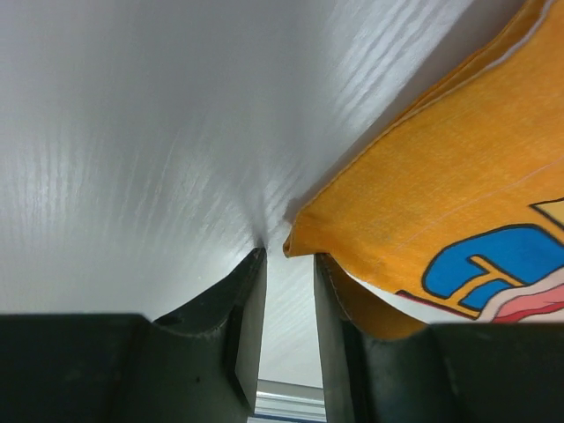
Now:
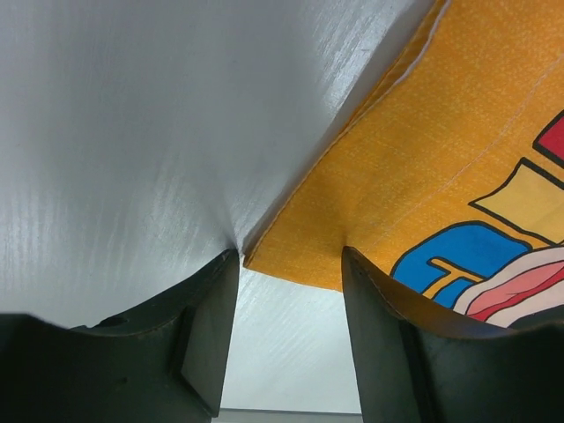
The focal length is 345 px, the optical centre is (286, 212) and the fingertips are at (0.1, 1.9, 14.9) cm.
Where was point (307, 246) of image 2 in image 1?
[344, 229]
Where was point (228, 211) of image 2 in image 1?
[263, 192]
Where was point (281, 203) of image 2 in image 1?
[325, 182]
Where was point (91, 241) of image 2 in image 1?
[119, 205]
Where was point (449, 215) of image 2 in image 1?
[505, 215]
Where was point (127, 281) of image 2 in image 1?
[151, 252]
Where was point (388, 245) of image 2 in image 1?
[429, 238]
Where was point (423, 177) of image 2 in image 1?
[487, 174]
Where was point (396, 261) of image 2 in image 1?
[435, 254]
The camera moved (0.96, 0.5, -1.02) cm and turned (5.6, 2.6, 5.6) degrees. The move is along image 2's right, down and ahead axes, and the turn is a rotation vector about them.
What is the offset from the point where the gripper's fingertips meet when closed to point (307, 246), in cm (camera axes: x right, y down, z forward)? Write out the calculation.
Same point in image 1: (344, 229)
Lens distortion: small
Without the rotation = (344, 229) rotated by (-5.6, -2.6, -5.6) degrees = (331, 258)
Shift in x = 331 − 307 = 24 px
Pixels from centre = 331 − 286 = 45 px
Depth = (focal length × move right − pixels from centre × move ahead) ÷ shift = (345 × 0.96 − 45 × (-1.02)) ÷ 24 = (331.2 − (-45.9)) ÷ 24 = 377.1 ÷ 24 = 15.7 cm
Right of the camera = (x − centre x) × depth ÷ focal length = (307 − 286) × 15.7 ÷ 345 = 1.0 cm
Down from the camera = (y − centre y) × depth ÷ focal length = (246 − 212) × 15.7 ÷ 345 = 1.5 cm
From the fingertips = (right, down, depth) − fingertips = (1.0, 1.5, 15.7) − (0.1, 1.9, 14.9) = (0.9, -0.4, 0.8) cm
Is that point where the fingertips would close? maybe
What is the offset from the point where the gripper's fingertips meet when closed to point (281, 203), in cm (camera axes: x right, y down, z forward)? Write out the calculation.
Same point in image 1: (325, 182)
Lens distortion: small
Without the rotation = (325, 182) rotated by (-5.6, -2.6, -5.6) degrees = (308, 213)
Shift in x = 308 − 281 = 27 px
Pixels from centre = 308 − 286 = 22 px
Depth = (focal length × move right − pixels from centre × move ahead) ÷ shift = (345 × 0.96 − 22 × (-1.02)) ÷ 27 = (331.2 − (-22.44)) ÷ 27 = 353.64 ÷ 27 = 13.1 cm
Right of the camera = (x − centre x) × depth ÷ focal length = (281 − 286) × 13.1 ÷ 345 = -0.2 cm
Down from the camera = (y − centre y) × depth ÷ focal length = (203 − 212) × 13.1 ÷ 345 = -0.3 cm
From the fingertips = (right, down, depth) − fingertips = (-0.2, -0.3, 13.1) − (0.1, 1.9, 14.9) = (-0.3, -2.2, -1.8) cm
Is that point where the fingertips would close? no
